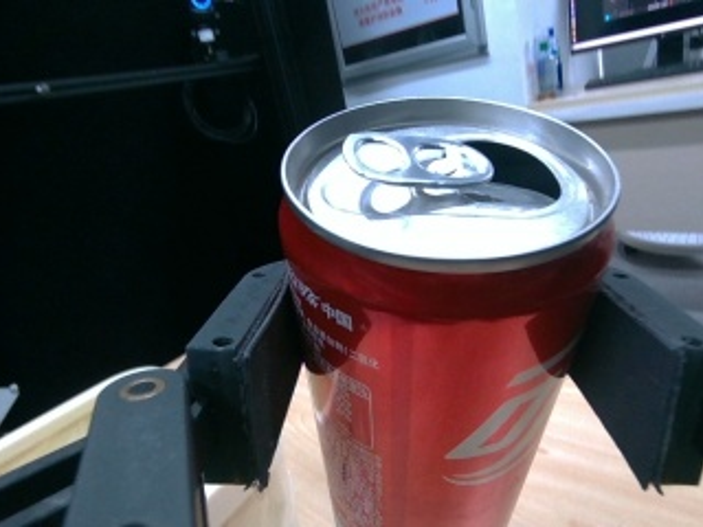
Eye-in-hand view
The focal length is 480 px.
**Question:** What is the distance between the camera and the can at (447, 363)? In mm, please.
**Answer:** 72 millimetres

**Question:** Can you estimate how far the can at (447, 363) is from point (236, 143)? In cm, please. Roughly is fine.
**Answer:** 164 centimetres

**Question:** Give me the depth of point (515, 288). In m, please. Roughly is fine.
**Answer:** 0.07 metres

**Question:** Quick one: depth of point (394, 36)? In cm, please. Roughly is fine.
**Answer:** 161 centimetres

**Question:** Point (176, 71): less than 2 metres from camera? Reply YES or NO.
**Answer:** YES

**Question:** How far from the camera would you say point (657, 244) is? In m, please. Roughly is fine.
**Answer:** 1.74 metres

